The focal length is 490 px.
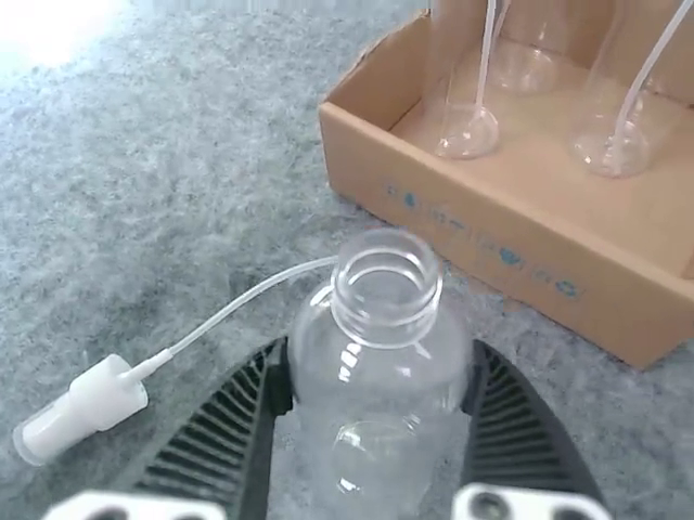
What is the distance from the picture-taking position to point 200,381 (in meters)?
0.199

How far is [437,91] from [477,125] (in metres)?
0.031

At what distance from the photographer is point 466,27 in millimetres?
256

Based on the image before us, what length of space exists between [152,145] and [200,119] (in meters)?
0.030

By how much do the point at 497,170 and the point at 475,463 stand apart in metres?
0.188

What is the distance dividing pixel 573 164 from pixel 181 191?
200 mm

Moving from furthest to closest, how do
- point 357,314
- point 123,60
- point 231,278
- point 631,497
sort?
point 123,60
point 231,278
point 631,497
point 357,314

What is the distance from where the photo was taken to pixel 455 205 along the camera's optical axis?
0.186 meters

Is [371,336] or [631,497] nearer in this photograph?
[371,336]

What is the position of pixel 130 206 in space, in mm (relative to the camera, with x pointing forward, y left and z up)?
(247, 114, 28)

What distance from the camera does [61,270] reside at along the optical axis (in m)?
0.229

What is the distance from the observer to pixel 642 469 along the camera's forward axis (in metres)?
0.176

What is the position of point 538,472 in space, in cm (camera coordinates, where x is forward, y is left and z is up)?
(8.3, -3.1, -3.6)

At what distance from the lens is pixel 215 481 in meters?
0.082

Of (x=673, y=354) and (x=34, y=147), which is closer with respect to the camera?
(x=673, y=354)

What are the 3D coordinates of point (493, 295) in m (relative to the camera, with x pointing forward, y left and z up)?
(0.214, -0.060, -0.015)

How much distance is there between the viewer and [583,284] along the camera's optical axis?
0.173m

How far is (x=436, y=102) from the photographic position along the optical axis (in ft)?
0.889

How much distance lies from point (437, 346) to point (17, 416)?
17.9cm

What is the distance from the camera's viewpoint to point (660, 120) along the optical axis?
0.259m

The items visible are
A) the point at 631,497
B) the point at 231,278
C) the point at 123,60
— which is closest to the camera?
the point at 631,497

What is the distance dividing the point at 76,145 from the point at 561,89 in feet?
0.892

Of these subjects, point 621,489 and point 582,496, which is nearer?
point 582,496
